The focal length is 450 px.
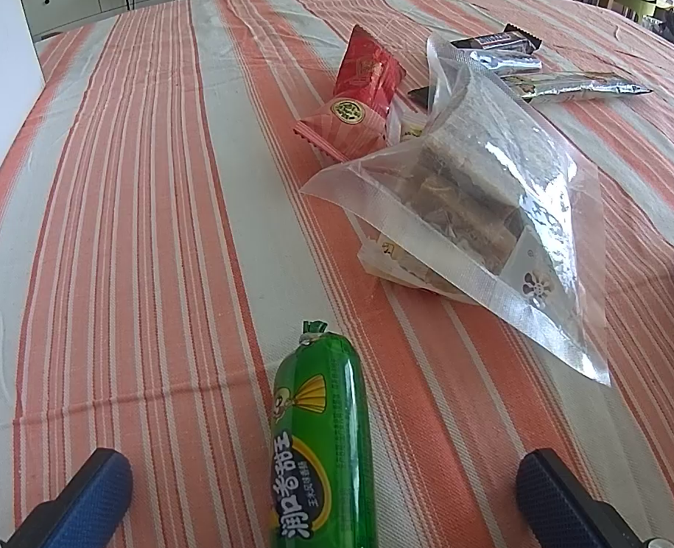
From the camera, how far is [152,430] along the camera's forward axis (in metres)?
0.113

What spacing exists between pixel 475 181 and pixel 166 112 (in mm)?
183

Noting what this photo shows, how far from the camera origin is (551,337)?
4.96 inches

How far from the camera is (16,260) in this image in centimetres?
15.7

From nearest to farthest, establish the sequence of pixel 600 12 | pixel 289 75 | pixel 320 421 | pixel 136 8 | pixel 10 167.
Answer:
pixel 320 421 < pixel 10 167 < pixel 289 75 < pixel 600 12 < pixel 136 8

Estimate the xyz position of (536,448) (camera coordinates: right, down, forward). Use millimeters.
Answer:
(54, 45, 106)

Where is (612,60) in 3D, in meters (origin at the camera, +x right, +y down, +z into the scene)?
(0.278, -0.225, 0.362)

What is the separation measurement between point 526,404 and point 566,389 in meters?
0.016

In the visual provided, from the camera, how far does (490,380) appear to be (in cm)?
12.7

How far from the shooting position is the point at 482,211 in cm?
13.2

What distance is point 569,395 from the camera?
12.3cm

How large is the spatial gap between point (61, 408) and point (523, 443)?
13.7 centimetres

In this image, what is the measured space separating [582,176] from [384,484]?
0.182 meters

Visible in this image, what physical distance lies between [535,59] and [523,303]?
0.251 metres

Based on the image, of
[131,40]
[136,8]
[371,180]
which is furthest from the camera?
[136,8]

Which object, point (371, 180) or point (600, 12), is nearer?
point (371, 180)

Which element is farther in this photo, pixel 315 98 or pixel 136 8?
pixel 136 8

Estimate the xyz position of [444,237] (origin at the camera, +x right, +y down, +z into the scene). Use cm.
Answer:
(3.1, -1.1, 12.7)

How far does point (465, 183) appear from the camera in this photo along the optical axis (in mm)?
134

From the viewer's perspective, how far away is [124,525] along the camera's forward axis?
0.094 m

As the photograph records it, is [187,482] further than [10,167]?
No

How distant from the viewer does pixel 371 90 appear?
0.193 meters

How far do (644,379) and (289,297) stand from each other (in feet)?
0.410
